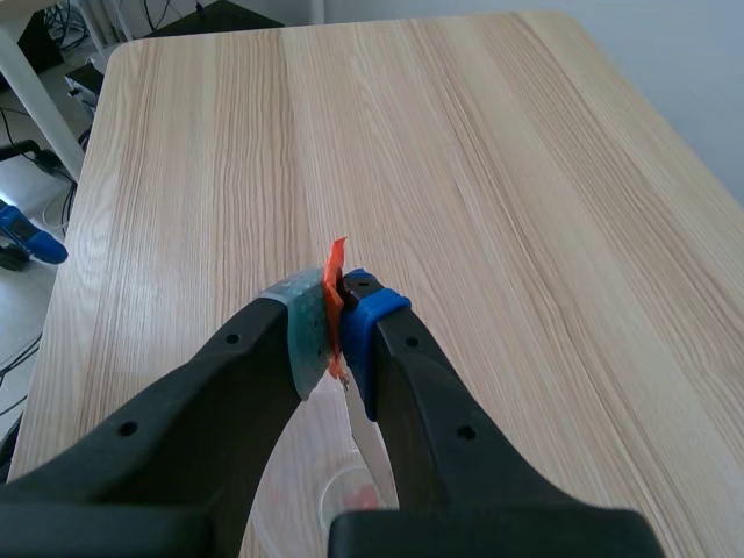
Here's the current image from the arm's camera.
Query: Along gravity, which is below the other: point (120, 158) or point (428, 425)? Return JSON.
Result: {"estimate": "point (120, 158)"}
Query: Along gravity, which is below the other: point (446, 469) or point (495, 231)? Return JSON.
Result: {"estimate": "point (495, 231)"}
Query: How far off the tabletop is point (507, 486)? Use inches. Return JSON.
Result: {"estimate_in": 9.6}
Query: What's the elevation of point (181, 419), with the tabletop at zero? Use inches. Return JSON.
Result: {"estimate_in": 9.3}
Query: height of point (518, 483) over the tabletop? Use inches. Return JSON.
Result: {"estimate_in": 9.6}
